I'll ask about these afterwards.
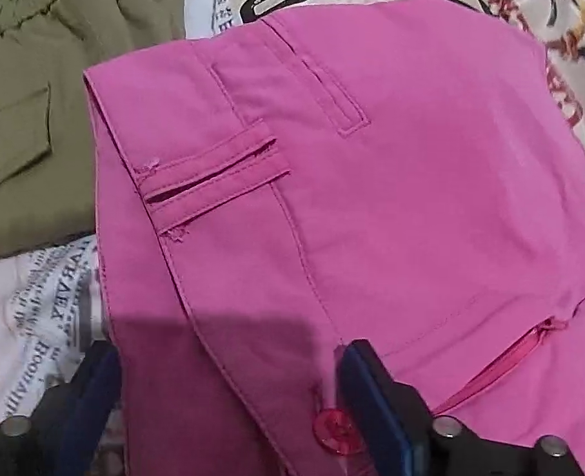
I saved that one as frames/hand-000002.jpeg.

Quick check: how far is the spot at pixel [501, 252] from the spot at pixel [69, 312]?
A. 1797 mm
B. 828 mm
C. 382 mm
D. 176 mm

D

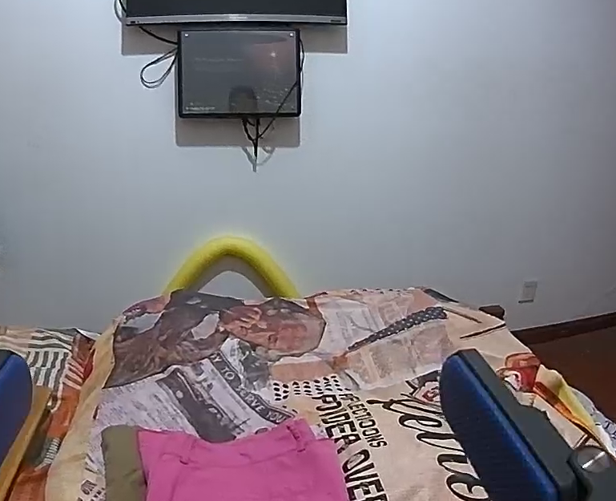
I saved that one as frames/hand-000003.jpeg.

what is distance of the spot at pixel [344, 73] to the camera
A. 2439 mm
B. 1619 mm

B

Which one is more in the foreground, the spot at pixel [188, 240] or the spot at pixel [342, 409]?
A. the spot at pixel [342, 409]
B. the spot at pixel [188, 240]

A

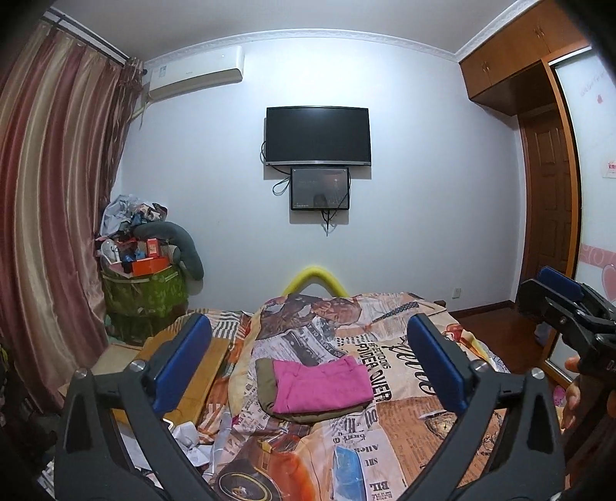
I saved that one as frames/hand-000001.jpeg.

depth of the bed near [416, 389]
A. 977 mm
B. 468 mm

B

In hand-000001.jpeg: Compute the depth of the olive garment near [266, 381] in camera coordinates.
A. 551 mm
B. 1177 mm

A

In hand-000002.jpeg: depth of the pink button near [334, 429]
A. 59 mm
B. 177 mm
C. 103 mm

C

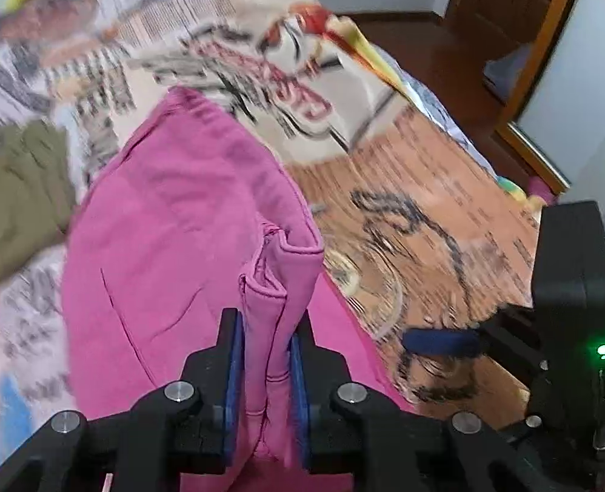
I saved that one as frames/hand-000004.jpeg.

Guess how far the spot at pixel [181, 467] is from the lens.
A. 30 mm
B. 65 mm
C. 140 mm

B

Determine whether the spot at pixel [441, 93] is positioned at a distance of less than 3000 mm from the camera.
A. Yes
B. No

A

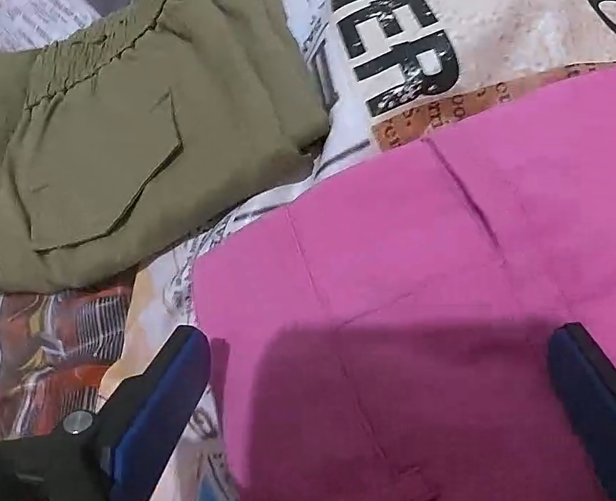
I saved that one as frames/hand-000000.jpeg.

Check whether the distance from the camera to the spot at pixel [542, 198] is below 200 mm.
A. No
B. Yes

B

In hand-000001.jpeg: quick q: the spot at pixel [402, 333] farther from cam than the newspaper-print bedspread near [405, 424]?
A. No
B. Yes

B

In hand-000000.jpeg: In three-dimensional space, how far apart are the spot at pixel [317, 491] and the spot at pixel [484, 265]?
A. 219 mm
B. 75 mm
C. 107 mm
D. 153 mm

B

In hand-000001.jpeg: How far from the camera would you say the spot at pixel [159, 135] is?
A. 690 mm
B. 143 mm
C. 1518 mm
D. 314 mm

C

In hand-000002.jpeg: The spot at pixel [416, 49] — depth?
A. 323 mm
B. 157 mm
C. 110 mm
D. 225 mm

B

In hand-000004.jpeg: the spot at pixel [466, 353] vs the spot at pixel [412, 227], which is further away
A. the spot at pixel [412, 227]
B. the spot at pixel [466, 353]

A

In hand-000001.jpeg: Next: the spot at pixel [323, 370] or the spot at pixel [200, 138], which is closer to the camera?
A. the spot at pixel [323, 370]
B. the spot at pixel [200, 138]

A

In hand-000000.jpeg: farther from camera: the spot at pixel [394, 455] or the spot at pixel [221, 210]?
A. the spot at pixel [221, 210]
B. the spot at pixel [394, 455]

A

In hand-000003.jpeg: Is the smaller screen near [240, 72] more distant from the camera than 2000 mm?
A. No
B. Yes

A

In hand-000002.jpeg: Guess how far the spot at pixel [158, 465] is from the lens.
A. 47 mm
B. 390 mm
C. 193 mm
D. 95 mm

D

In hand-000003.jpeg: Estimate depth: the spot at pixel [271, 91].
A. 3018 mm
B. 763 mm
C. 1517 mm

C

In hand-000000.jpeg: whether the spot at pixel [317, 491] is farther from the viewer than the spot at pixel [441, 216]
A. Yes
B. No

B

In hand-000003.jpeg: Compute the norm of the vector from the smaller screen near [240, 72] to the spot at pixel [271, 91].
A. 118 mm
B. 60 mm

A

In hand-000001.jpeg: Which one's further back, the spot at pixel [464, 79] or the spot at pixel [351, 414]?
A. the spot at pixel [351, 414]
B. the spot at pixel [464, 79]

B

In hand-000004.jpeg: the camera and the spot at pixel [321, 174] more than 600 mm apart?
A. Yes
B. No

B

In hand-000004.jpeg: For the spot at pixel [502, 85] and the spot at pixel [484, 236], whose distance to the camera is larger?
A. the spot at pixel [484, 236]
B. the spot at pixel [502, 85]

B

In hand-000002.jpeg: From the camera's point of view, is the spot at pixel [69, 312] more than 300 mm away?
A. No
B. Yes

A

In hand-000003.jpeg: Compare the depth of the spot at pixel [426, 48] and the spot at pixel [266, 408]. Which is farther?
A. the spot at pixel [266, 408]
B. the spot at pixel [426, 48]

B

